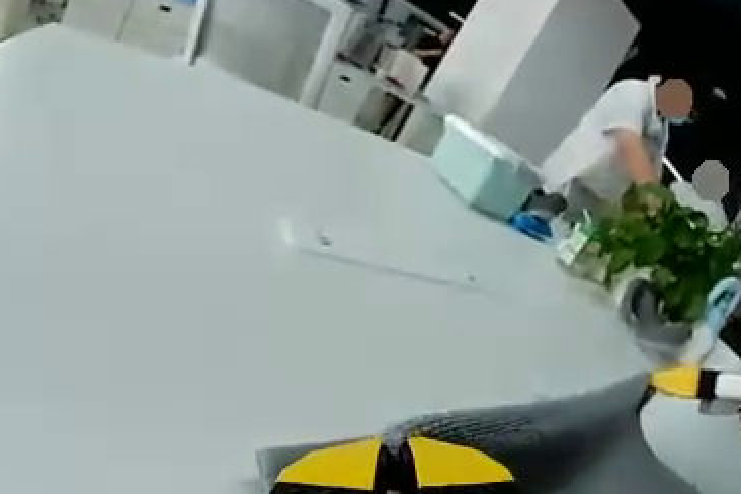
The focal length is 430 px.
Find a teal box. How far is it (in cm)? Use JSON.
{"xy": [476, 167], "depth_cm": 85.5}
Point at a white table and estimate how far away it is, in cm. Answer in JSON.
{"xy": [47, 280], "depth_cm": 17.8}
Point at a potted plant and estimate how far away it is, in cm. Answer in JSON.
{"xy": [654, 250], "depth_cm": 73.9}
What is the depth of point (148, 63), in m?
0.608
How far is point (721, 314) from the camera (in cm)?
69.4
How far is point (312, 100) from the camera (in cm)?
102.8
